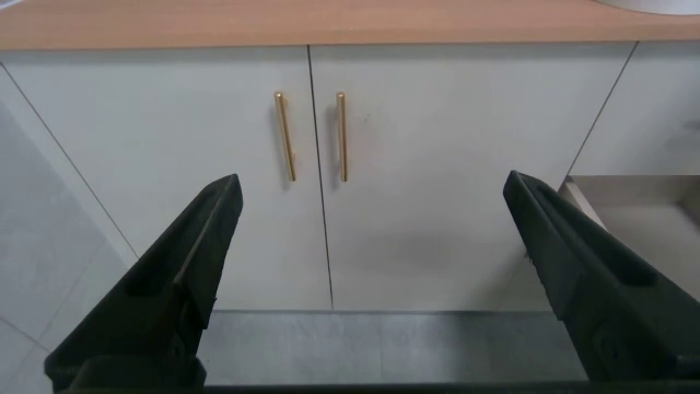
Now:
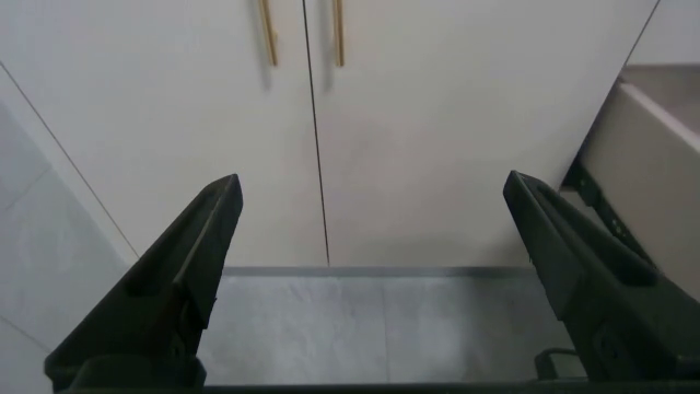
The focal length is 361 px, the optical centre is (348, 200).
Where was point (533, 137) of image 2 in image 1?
[501, 219]
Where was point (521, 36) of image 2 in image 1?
[487, 156]
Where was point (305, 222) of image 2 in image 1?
[313, 277]
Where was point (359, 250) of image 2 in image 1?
[358, 296]
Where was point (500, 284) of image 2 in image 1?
[481, 321]
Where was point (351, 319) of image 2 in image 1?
[351, 352]
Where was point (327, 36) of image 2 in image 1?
[334, 156]
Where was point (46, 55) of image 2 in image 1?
[113, 168]
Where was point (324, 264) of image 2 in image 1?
[328, 307]
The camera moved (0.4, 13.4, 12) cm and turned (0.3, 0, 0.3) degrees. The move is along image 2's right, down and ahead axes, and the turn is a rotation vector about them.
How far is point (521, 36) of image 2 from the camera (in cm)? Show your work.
Same point in image 1: (487, 156)
Lens distortion: small
Without the rotation = (487, 156) rotated by (-0.3, 0, -0.3) degrees = (487, 157)
Disparity in y = 157 − 36 = 121 px
Pixels from centre = 157 − 200 = -43 px
Depth = (focal length × move down − pixels from centre × move ahead) / disparity = (361 × 13.4 − (-43) × 12) / 121 = (4837.4 − (-516)) / 121 = 5353.4 / 121 = 44.2 cm
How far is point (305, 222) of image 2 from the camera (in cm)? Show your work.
Same point in image 1: (313, 277)
Lens distortion: small
Without the rotation = (313, 277) rotated by (-0.3, 0, -0.3) degrees = (313, 279)
Disparity in y = 279 − 222 = 57 px
Pixels from centre = 279 − 200 = 79 px
Depth = (focal length × move down − pixels from centre × move ahead) / disparity = (361 × 13.4 − 79 × 12) / 57 = (4837.4 − 948) / 57 = 3889.4 / 57 = 68.2 cm
